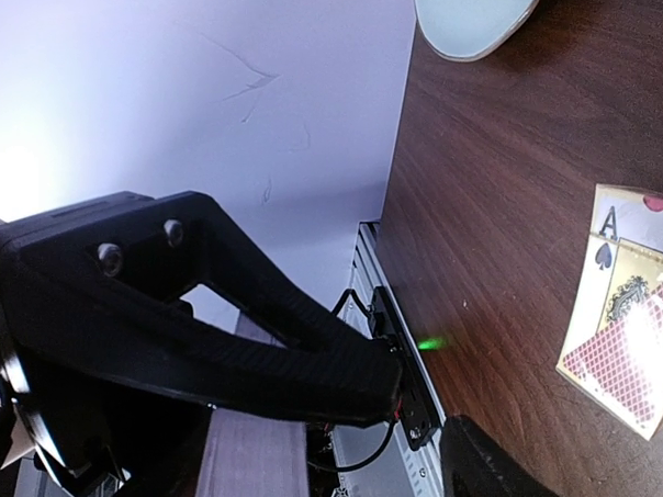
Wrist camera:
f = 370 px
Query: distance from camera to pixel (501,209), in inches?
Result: Looks like 9.1 in.
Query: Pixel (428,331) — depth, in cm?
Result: It's 34.5 cm away.
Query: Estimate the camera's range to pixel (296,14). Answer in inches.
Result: 13.9 in or so.
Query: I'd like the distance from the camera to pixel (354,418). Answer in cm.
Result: 6.4 cm, roughly.
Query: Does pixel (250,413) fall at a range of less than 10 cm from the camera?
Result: yes
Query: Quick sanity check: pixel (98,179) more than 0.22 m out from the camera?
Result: yes
